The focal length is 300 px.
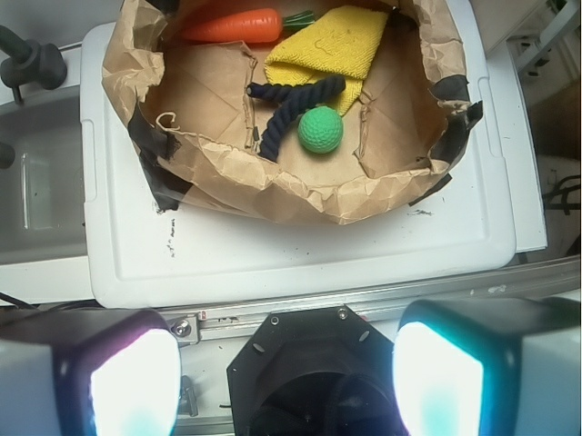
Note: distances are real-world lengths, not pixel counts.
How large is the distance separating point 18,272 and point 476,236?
0.455 metres

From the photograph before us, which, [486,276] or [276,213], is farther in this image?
[486,276]

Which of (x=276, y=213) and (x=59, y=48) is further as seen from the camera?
(x=59, y=48)

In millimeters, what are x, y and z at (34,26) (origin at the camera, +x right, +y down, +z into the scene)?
(-253, -204, 276)

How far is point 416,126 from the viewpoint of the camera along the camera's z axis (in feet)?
0.923

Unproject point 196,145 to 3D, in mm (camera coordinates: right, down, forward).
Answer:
(-48, -46, 181)

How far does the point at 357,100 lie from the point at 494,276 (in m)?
0.214

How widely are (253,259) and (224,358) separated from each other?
0.095 meters

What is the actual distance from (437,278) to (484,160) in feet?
0.406

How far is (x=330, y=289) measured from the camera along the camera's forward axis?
27.5 cm

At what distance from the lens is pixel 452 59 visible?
18.5 centimetres

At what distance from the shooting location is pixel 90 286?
28.2 centimetres

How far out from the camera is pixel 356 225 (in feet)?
0.914

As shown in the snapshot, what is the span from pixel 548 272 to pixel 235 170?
31.8 cm

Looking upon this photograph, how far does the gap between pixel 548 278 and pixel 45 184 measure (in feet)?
1.685

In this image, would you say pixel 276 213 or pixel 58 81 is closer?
pixel 276 213

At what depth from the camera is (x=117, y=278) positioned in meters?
0.279

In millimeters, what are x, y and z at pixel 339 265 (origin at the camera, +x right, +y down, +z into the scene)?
(58, 40, 276)

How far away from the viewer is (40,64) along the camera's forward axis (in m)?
0.274

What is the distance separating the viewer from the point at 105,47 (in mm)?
294

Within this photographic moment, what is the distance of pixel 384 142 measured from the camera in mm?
282
